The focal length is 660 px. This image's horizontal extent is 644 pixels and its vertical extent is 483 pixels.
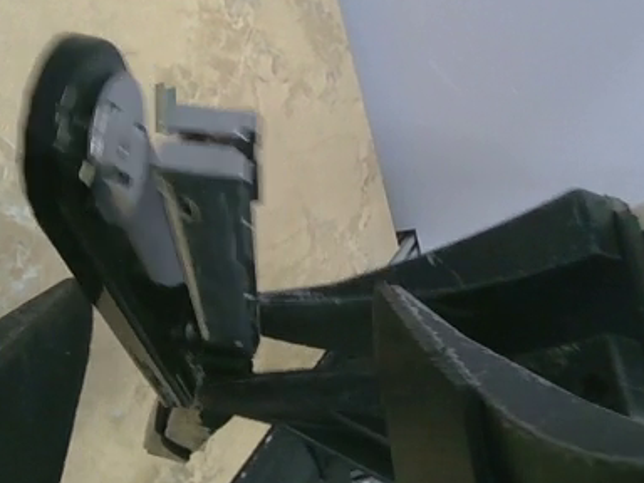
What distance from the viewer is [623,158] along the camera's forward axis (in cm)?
75.4

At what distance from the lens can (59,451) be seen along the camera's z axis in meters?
0.123

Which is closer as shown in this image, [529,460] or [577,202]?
[529,460]

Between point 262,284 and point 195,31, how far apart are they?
0.698 feet

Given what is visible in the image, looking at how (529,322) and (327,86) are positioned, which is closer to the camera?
(529,322)

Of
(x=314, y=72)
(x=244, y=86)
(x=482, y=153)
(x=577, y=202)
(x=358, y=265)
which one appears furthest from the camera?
(x=482, y=153)

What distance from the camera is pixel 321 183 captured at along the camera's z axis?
0.674 meters

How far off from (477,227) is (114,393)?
574 mm

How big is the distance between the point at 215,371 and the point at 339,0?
2.252 feet

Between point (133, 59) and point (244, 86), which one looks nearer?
point (133, 59)

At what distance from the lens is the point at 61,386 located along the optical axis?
121mm

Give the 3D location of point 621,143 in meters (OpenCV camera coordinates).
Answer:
(0.332, -0.111, 0.748)

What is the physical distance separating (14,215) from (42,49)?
0.100 metres

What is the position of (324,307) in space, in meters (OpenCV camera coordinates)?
(0.000, 0.020, 0.203)

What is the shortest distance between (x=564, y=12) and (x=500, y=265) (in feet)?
2.050

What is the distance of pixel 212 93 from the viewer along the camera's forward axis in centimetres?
51.0

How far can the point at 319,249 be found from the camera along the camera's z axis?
2.146 ft

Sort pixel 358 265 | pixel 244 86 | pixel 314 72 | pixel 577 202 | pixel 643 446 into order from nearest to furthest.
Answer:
pixel 643 446
pixel 577 202
pixel 244 86
pixel 314 72
pixel 358 265

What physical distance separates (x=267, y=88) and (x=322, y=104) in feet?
0.375

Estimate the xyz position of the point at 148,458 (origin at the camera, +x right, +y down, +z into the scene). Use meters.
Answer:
(-0.108, 0.134, 0.409)

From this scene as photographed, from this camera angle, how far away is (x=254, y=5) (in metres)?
0.584

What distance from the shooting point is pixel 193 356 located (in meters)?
0.192

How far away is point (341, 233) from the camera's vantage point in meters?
0.705
